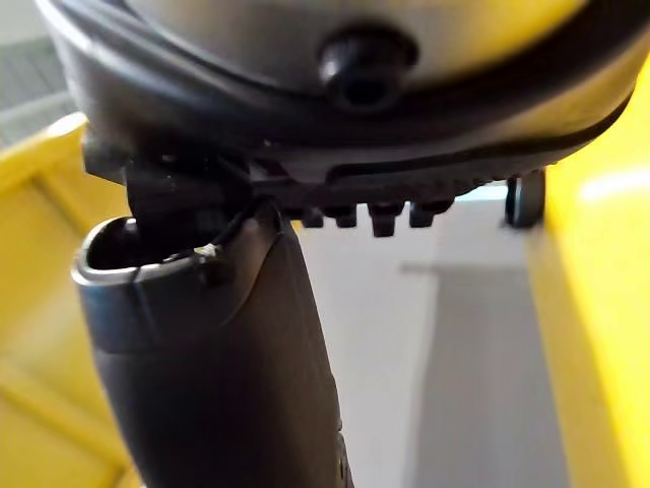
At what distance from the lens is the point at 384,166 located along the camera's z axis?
71mm

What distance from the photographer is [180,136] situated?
0.204ft

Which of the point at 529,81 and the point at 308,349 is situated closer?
the point at 529,81

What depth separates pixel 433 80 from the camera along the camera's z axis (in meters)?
0.055

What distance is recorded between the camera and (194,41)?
0.170 feet

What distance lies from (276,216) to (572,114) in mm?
67

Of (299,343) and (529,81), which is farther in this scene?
(299,343)

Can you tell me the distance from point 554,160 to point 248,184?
7.2 centimetres

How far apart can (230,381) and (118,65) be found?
0.061 metres

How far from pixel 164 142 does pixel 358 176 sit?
43 mm

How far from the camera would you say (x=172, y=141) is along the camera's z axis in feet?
0.208

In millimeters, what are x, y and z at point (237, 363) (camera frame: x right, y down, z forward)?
(-19, 23, 62)

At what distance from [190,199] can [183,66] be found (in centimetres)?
2.7

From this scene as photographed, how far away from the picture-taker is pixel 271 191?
82mm

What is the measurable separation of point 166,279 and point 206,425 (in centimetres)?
3.1

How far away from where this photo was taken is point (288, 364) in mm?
72

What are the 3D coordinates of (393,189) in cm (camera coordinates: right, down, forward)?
(1.7, -1.6, 8.2)

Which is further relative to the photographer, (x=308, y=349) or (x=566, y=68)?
(x=308, y=349)

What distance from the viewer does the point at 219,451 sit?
64 mm

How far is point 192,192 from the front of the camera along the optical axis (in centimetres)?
6.9

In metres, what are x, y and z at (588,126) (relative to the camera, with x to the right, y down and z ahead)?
(0.056, -0.027, 0.067)
